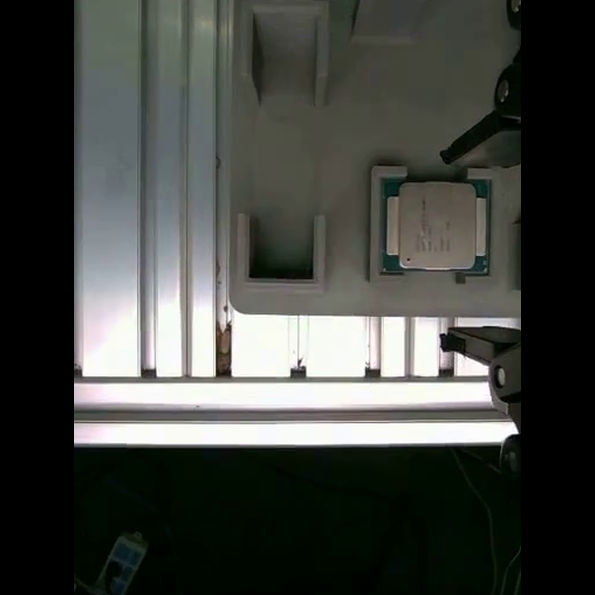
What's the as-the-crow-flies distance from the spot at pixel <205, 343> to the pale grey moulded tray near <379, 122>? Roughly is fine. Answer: 147 mm
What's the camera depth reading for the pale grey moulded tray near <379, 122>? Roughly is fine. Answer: 234 mm
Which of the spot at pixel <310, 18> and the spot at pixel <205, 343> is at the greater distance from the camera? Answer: the spot at pixel <205, 343>
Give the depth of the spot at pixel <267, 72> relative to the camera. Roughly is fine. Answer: 232 mm
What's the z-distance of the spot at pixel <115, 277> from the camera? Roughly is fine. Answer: 246 mm
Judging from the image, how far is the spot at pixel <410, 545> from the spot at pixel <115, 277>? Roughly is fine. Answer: 1109 mm
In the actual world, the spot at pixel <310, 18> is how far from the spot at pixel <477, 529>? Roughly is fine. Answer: 1213 mm
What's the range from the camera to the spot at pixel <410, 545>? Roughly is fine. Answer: 1109 mm
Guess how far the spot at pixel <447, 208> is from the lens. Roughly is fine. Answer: 223 mm
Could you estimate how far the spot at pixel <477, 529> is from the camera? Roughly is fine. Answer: 1114 mm
